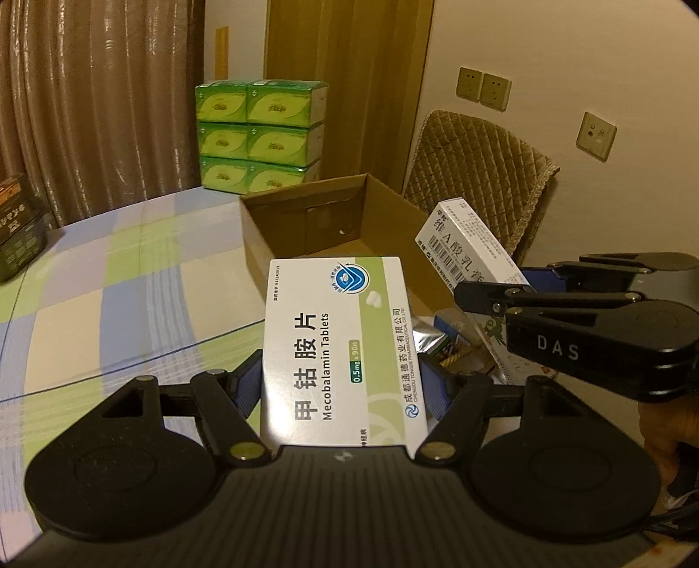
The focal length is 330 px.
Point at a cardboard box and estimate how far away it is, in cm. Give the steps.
Position in the image: (340, 367)
Edges: (263, 351), (416, 357)
Size in pixels = √((416 - 263)² + (357 - 351)²) = 153 px
Physical size ≈ 6.6 cm
Depth = focal length × physical size / size in pixels = 330 × 6.6 / 153 = 14.2 cm
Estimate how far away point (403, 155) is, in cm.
98.7
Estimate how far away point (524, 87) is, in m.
0.590
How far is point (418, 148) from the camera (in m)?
0.873
